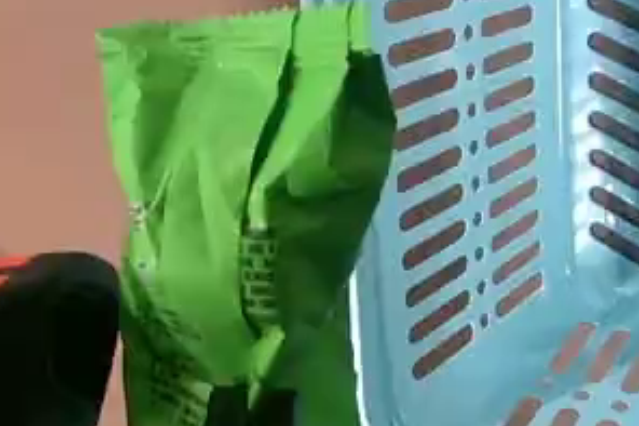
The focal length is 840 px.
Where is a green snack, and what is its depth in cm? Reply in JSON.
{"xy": [251, 122], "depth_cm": 14.1}
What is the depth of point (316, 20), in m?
0.143
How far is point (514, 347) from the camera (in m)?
0.448
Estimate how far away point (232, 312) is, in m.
0.140
